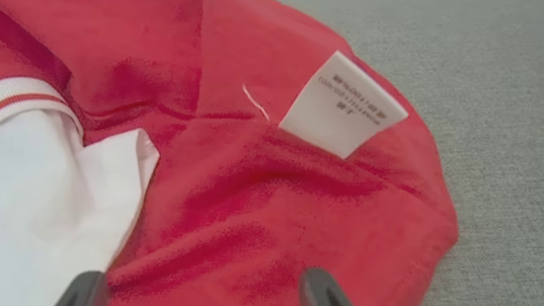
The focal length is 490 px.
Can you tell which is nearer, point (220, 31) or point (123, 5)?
point (220, 31)

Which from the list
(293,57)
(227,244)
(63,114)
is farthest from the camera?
(63,114)

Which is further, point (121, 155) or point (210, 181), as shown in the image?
point (121, 155)

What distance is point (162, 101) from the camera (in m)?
0.196

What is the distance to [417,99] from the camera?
252 millimetres

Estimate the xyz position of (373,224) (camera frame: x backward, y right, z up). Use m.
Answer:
(-0.159, 0.033, -0.023)

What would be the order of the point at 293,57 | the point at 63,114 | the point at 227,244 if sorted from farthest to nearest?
the point at 63,114 > the point at 293,57 > the point at 227,244

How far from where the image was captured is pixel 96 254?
0.504 ft

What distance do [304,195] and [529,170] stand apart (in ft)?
0.344

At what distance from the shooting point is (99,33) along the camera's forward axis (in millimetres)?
195

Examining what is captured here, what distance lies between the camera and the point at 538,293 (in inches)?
6.37

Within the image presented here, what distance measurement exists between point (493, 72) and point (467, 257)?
134mm

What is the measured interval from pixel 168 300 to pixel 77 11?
12.4cm

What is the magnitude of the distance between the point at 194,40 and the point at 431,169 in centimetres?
9.9

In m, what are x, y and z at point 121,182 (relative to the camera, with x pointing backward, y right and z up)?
(-0.178, -0.056, -0.010)

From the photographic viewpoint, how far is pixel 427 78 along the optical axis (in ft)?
0.886

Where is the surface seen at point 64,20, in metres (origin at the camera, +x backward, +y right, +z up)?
(-0.196, -0.080, 0.051)

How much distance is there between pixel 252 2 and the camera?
187mm

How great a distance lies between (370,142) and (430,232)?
0.035m

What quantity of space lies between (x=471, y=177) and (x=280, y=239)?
96 millimetres

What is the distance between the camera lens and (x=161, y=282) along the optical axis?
0.142m

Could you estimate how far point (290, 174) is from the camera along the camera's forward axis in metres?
0.162

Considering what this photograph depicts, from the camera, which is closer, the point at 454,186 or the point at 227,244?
the point at 227,244
